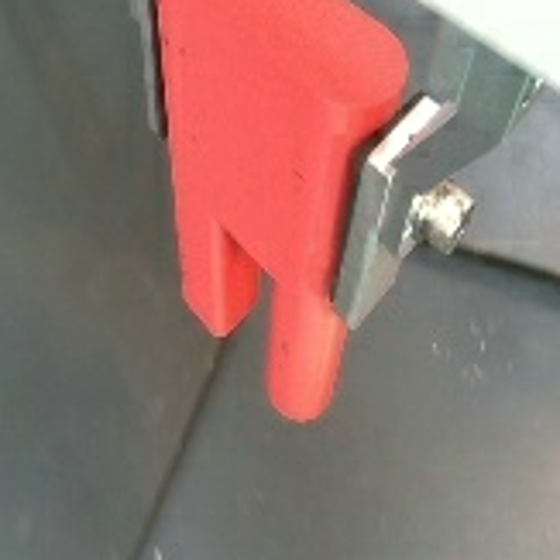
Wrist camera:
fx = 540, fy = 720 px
How far does point <321, 530> lie from the point of view of this shot (metres)? Just the number.
0.253
What's the camera depth reading for point <338, 128> (metres)? Just the number.
0.111
how far is point <66, 462> from point <338, 128> in real life
Answer in metres. Just the number.
0.173
